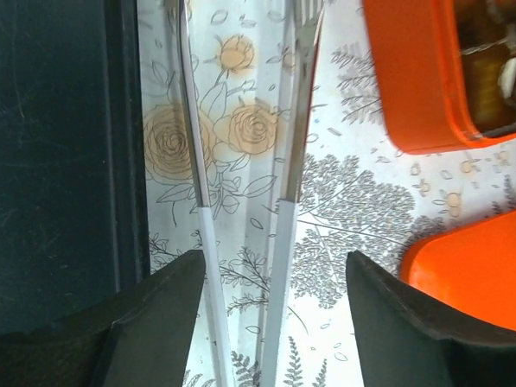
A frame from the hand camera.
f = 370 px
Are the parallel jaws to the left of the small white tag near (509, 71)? yes
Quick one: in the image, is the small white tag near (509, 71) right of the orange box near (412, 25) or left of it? right
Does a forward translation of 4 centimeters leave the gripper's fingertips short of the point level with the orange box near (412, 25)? yes
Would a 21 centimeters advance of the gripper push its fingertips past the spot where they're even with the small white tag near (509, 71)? yes
